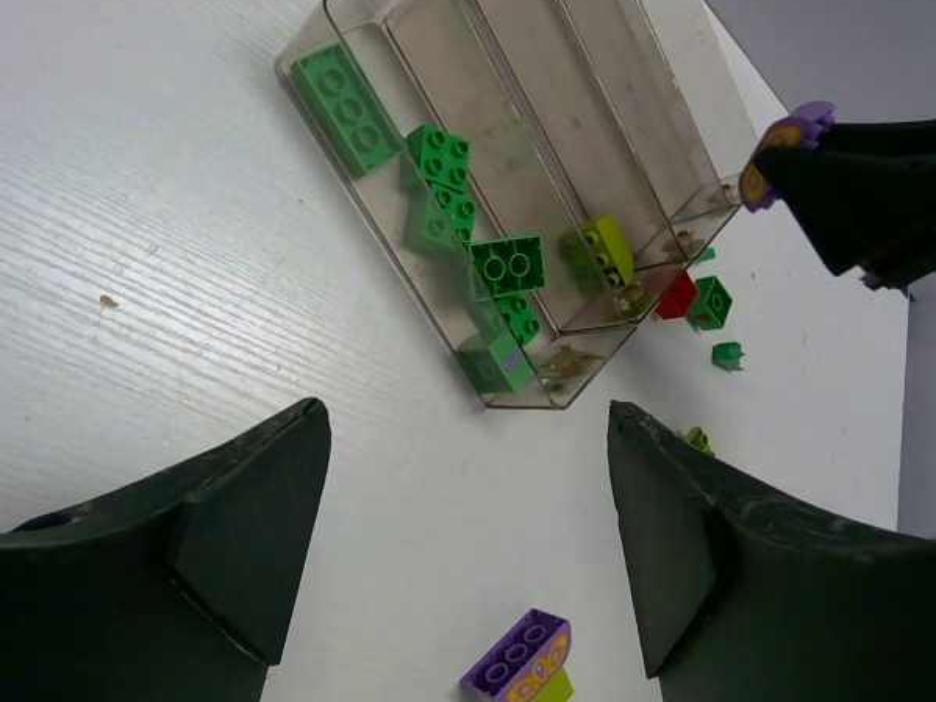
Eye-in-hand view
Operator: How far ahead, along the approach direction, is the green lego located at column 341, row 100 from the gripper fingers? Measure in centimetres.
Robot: Roughly 19.4 cm
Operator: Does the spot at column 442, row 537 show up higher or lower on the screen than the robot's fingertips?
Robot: Lower
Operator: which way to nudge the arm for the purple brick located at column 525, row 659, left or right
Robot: Right
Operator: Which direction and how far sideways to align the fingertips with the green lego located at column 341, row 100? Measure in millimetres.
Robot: Left: 67 mm
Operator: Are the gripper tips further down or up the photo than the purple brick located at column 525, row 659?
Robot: Up
